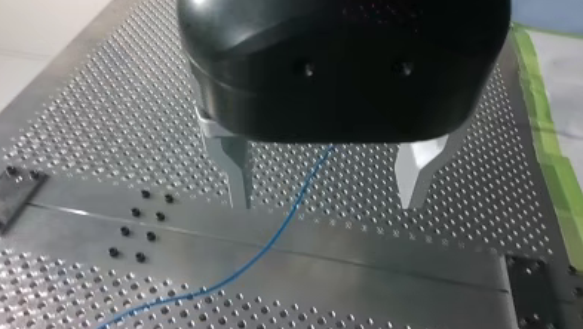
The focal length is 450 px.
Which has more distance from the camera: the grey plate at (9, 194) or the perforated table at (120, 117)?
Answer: the perforated table
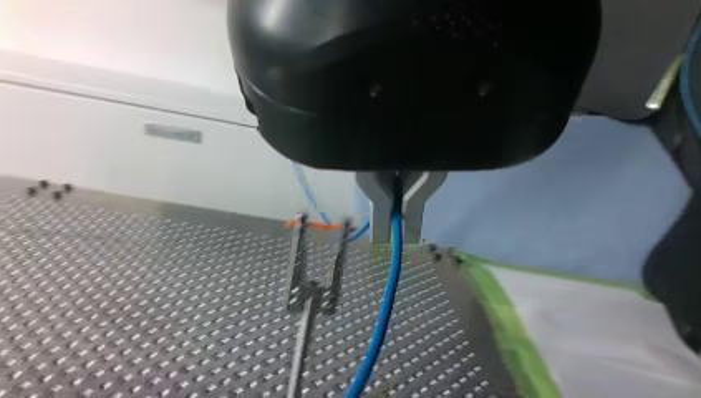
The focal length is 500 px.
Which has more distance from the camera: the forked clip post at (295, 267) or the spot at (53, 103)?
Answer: the spot at (53, 103)
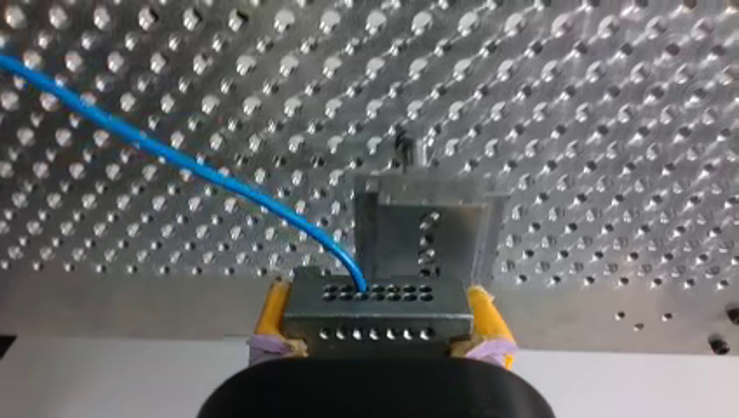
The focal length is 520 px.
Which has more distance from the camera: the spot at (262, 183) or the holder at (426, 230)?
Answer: the spot at (262, 183)
